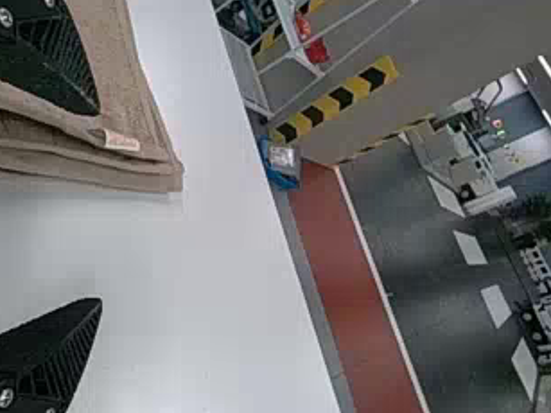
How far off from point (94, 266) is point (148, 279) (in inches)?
1.62

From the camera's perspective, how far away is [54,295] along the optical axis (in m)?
0.223

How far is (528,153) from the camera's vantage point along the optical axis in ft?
36.296

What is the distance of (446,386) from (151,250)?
351.4cm

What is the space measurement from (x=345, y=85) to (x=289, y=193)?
2.275 feet

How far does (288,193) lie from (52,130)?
2.134 meters

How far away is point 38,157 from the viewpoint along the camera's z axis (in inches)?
9.56

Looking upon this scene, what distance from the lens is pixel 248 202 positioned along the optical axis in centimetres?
41.3

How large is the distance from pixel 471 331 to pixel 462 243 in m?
2.164

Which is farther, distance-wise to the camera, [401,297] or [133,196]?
[401,297]

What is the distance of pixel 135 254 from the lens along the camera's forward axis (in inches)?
10.98

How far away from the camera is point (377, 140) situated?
2.729m

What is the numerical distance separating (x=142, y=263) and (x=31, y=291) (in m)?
0.079

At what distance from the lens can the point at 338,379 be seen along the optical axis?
78.09 inches

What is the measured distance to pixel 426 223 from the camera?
4.974m

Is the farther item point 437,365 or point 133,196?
point 437,365

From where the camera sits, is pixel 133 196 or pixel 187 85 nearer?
pixel 133 196

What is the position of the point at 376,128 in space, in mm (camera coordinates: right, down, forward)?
(642, -503, 2546)

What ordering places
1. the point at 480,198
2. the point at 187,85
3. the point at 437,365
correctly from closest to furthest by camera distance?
the point at 187,85
the point at 437,365
the point at 480,198

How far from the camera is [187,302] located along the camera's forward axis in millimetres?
297

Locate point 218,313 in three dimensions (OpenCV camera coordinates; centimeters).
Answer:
(-4.7, 8.7, 31.6)

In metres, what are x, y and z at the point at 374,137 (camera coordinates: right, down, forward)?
(0.661, -0.467, 2.671)

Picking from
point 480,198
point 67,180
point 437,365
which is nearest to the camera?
point 67,180
